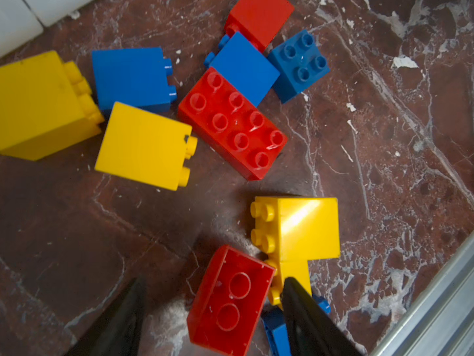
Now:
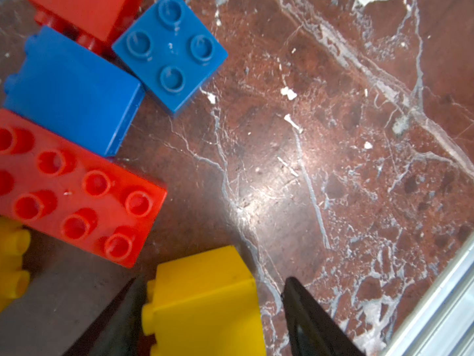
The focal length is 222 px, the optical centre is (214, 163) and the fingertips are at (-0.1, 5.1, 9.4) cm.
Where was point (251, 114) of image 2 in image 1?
[327, 113]
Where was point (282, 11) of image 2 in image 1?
[351, 58]
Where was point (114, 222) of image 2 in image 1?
[261, 145]
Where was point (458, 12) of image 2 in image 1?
[453, 86]
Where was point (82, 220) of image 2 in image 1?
[246, 138]
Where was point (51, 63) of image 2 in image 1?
[237, 50]
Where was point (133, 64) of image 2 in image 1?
[281, 62]
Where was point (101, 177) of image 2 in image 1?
[257, 117]
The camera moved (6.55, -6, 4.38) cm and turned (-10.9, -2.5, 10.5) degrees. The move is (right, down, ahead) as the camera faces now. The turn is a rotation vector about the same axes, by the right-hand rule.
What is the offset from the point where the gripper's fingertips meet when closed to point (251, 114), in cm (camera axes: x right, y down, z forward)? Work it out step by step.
Same point in image 1: (327, 113)
Lens distortion: small
With the camera's turn undone = (327, 113) rotated by (10.9, 2.5, -10.5) degrees = (332, 41)
Parallax in x = 332 - 251 = 81 px
Pixels from centre = 332 - 214 = 118 px
Depth = (focal length · move right - pixels from centre · move ahead) / parallax = (222 · 6.55 - 118 · 4.38) / 81 = (1454.1 - 516.84) / 81 = 937.26 / 81 = 11.6 cm
Right of the camera = (x - centre x) · depth / focal length = (251 - 214) · 11.6 / 222 = 1.9 cm
Down from the camera = (y - centre y) · depth / focal length = (114 - 163) · 11.6 / 222 = -2.6 cm
From the fingertips = (right, down, depth) - fingertips = (1.9, -2.6, 11.6) - (-0.1, 5.1, 9.4) = (2.0, -7.7, 2.2) cm
Is that point where the fingertips would close? no
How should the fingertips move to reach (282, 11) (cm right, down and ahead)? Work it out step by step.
Same point in image 1: (351, 58)
Lens distortion: small
With the camera's turn undone = (351, 58) rotated by (10.9, 2.5, -10.5) degrees = (355, -33)
Parallax in x = 355 - 282 = 73 px
Pixels from centre = 355 - 214 = 141 px
Depth = (focal length · move right - pixels from centre · move ahead) / parallax = (222 · 6.55 - 141 · 4.38) / 73 = (1454.1 - 617.58) / 73 = 836.52 / 73 = 11.5 cm
Right of the camera ≈ 3.5 cm
Down from the camera ≈ -7.4 cm
From the fingertips = (right, down, depth) - fingertips = (3.5, -7.4, 11.5) - (-0.1, 5.1, 9.4) = (3.6, -12.5, 2.1) cm
Is that point where the fingertips would close? no
